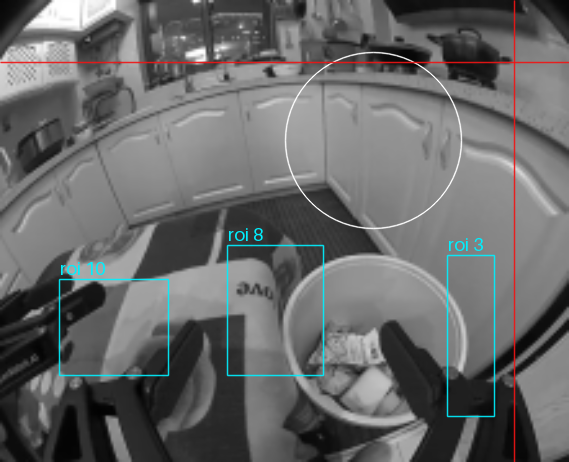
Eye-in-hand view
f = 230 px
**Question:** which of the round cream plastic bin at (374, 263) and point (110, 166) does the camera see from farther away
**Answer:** Point (110, 166)

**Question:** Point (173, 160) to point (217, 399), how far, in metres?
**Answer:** 1.347 m

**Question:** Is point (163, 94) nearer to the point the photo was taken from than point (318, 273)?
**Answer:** No

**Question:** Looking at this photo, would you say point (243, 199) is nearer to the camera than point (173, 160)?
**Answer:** No

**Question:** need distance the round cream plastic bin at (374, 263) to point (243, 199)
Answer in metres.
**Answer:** 1.212 m

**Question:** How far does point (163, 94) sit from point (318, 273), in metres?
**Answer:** 1.803 m

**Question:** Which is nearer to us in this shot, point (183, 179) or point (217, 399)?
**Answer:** Point (217, 399)

